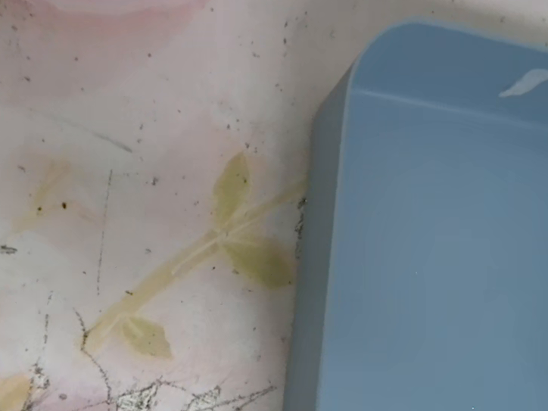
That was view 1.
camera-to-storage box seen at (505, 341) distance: 0.222m
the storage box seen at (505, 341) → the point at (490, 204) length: 0.054m
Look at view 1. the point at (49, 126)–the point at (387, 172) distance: 0.127m
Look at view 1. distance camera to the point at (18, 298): 0.159m
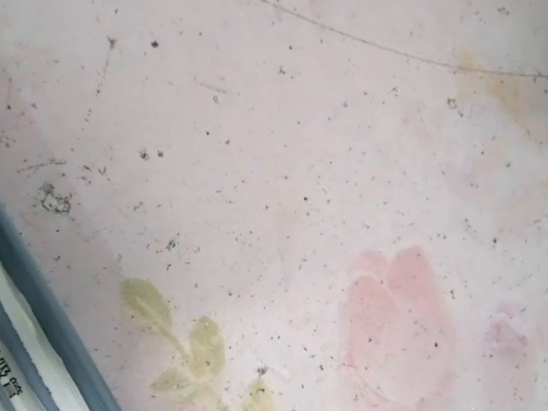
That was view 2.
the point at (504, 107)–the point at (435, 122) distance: 0.036m
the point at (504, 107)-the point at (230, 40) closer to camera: the point at (230, 40)
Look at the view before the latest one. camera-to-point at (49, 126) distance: 0.169m
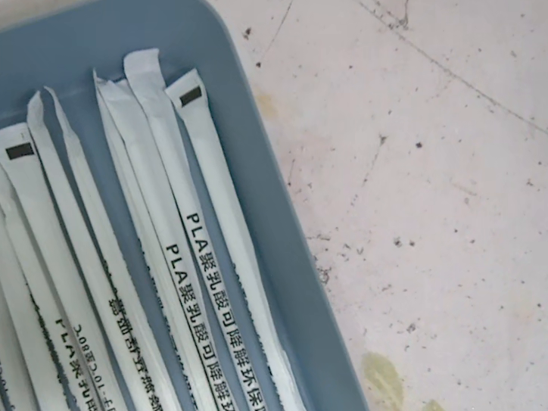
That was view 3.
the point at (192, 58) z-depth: 0.208m
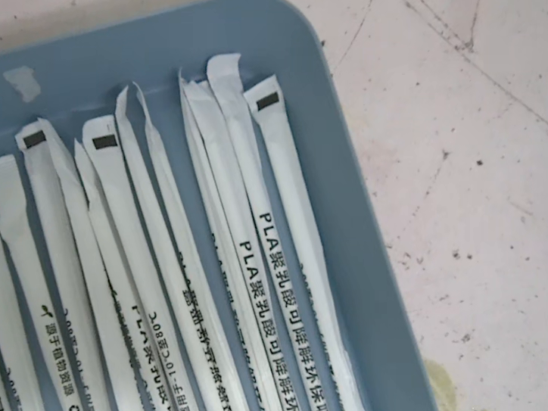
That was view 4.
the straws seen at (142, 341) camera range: 0.188m
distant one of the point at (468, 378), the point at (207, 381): the point at (468, 378)
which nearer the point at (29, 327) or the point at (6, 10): the point at (29, 327)
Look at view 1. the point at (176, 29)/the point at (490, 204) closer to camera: the point at (176, 29)
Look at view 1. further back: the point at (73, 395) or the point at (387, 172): the point at (387, 172)
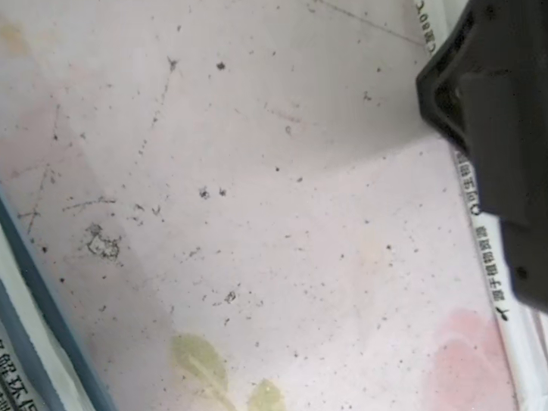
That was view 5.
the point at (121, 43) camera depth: 0.175m
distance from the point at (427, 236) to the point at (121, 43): 0.124m
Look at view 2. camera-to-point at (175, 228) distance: 0.198m
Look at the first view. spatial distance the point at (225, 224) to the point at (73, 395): 0.078m
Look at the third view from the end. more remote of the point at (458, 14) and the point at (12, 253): the point at (458, 14)
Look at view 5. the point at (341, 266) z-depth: 0.183m
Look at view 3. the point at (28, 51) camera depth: 0.180m
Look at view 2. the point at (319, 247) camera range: 0.216m
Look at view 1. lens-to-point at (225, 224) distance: 0.187m
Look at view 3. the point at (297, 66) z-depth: 0.232m
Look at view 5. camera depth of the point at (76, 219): 0.164m
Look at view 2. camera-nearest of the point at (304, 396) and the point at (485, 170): the point at (304, 396)
